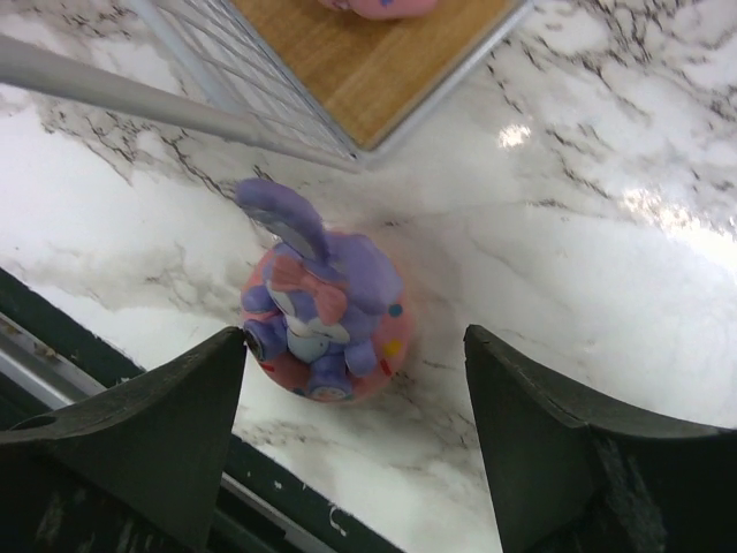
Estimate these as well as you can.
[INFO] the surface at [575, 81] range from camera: 140 millimetres
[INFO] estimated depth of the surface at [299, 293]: 124 millimetres
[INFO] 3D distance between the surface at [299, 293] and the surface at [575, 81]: 107 millimetres
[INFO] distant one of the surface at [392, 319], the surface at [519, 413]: The surface at [392, 319]
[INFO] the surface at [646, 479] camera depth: 52 millimetres
